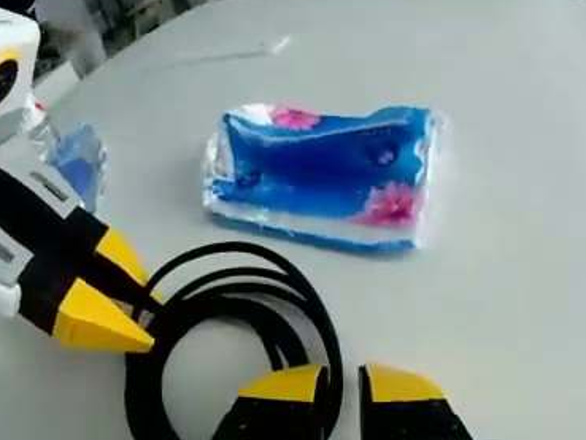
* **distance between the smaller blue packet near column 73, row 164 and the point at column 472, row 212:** 38.5 centimetres
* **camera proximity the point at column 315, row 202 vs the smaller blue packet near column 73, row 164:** the point at column 315, row 202
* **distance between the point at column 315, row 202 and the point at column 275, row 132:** 5.0 centimetres
